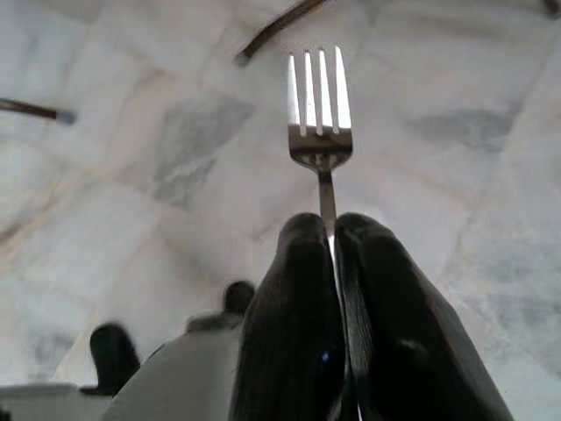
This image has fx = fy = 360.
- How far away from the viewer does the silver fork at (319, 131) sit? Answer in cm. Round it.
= 12
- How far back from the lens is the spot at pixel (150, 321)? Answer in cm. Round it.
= 62
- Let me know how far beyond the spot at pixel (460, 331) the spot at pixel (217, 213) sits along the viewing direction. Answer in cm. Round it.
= 59
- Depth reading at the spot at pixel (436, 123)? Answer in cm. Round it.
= 65
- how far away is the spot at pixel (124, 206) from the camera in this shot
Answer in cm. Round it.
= 66
